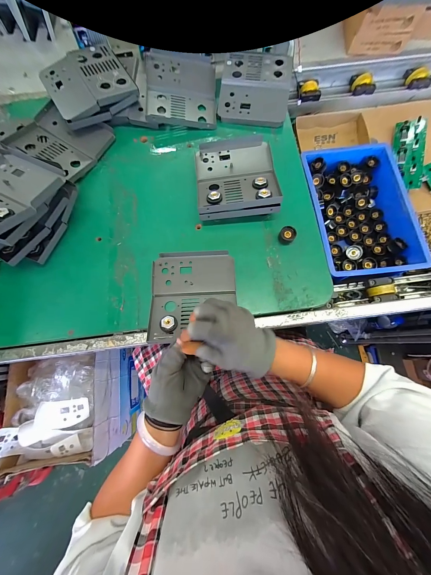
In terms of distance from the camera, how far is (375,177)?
1.761 ft

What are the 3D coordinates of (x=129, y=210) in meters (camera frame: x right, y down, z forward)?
(-0.184, -0.164, 0.484)

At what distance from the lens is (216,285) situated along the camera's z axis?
432 millimetres

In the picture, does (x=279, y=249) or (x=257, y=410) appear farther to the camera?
(x=279, y=249)

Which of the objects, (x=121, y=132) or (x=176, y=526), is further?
(x=121, y=132)

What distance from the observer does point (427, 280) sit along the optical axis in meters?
0.488

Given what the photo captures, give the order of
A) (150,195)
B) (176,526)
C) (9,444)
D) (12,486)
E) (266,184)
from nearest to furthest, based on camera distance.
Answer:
(176,526) < (266,184) < (150,195) < (9,444) < (12,486)

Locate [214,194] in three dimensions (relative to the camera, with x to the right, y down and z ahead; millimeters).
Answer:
(-1, -177, 432)

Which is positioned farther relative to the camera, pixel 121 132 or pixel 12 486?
pixel 12 486

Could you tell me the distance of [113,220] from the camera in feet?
1.570

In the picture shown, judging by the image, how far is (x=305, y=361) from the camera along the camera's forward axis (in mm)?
297

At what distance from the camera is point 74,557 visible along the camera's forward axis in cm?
24.2

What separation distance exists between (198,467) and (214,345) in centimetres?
12.7

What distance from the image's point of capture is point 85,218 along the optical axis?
1.568ft

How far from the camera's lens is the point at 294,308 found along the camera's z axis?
1.384ft

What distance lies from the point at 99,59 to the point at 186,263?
0.508 metres

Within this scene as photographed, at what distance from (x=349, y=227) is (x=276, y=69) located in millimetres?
400

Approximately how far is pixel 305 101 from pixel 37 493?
1770mm

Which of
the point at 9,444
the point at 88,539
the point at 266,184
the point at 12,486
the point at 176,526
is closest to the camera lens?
the point at 176,526

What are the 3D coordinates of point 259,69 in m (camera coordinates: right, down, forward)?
(0.101, -0.504, 0.522)

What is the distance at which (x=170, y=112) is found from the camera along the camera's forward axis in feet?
1.710

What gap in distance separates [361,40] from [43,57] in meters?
0.867

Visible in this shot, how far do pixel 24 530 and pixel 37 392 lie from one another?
887 mm
